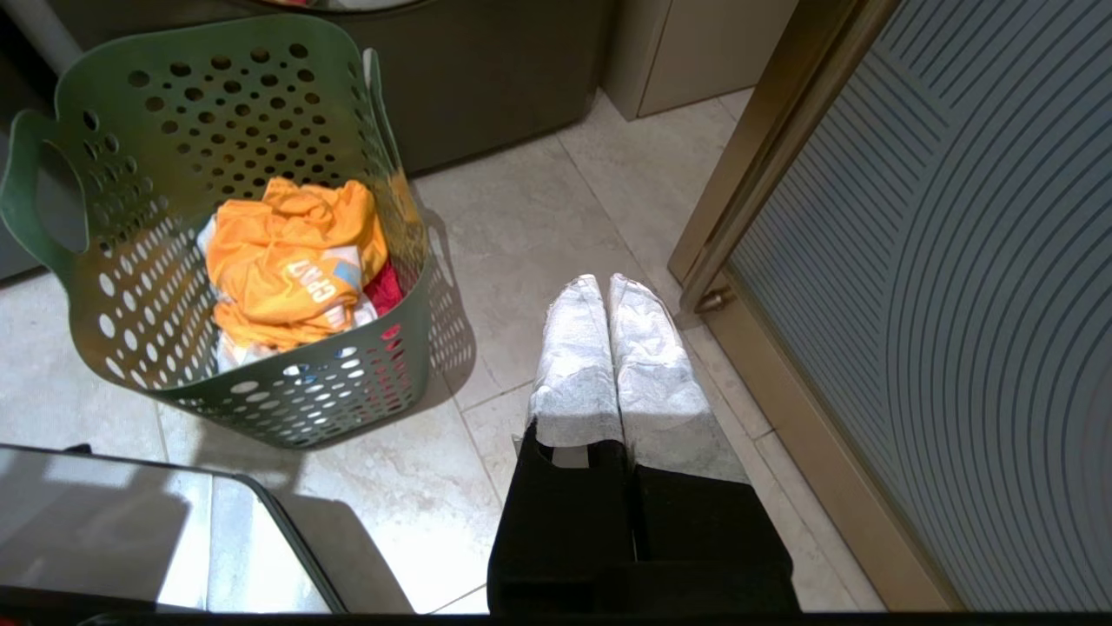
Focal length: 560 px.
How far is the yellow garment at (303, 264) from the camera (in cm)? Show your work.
Actual size ≈ 20.7 cm
Endpoints: (206, 260), (380, 268)
Apparent size = √((380 − 206)² + (268 − 260)²) = 174 px
Distance from the camera = focal length × actual size ÷ apparent size = 560 × 20.7 ÷ 174 = 66.6 cm
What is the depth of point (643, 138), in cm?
96.7
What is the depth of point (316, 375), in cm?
45.9
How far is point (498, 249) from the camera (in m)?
0.834
